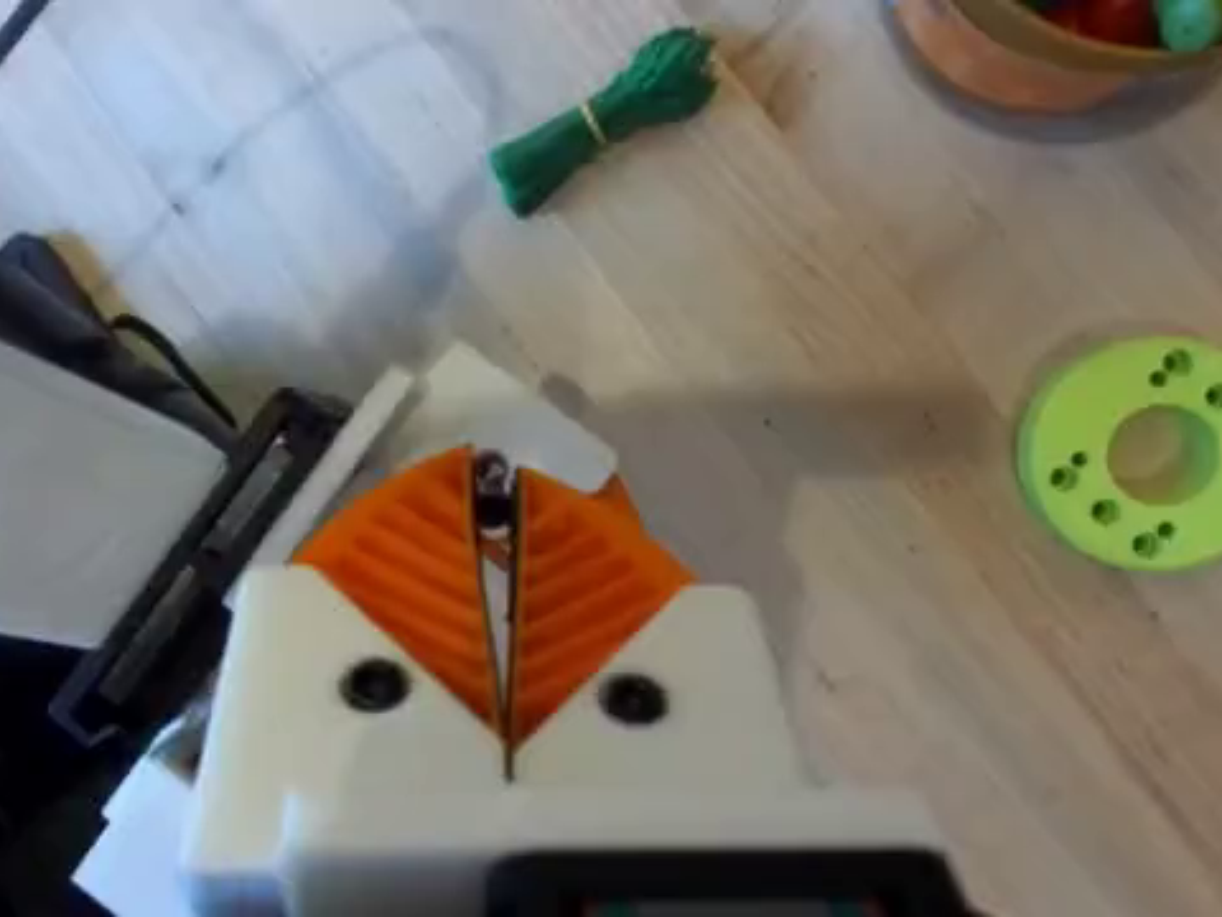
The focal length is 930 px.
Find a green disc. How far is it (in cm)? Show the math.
Pixel: (1151, 429)
Edges: (1153, 337), (1153, 569)
Span in pixels = 569 − 337 = 232 px
Physical span ≈ 8.6 cm
Distance = focal length × physical span / span in pixels = 930 × 8.6 / 232 = 34.5 cm
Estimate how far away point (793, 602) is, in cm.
38.9
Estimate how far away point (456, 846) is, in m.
0.102
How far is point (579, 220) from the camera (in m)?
0.396
